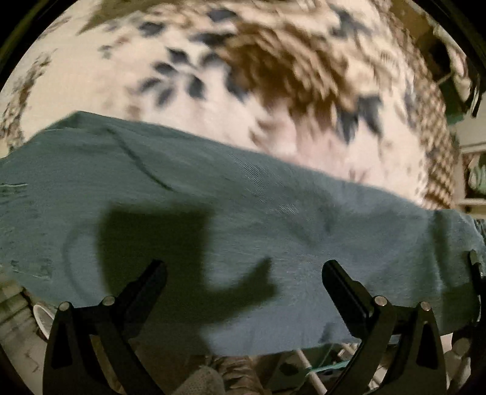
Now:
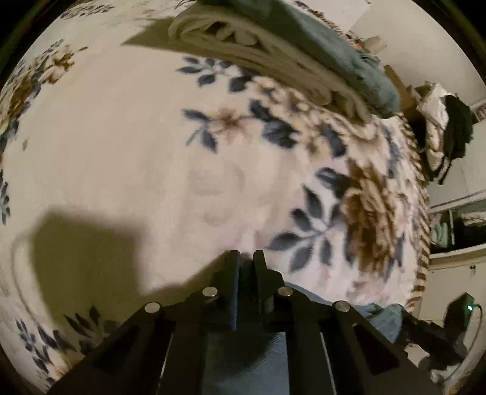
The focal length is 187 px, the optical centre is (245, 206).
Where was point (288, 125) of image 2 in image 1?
[157, 24]
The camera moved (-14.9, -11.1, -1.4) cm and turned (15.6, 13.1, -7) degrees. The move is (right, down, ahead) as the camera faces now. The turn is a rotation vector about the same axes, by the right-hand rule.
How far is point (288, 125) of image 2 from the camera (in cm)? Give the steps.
Same point in image 1: (157, 24)
Lens distortion: too large to triangulate
Depth by eye ~ 16.3 cm
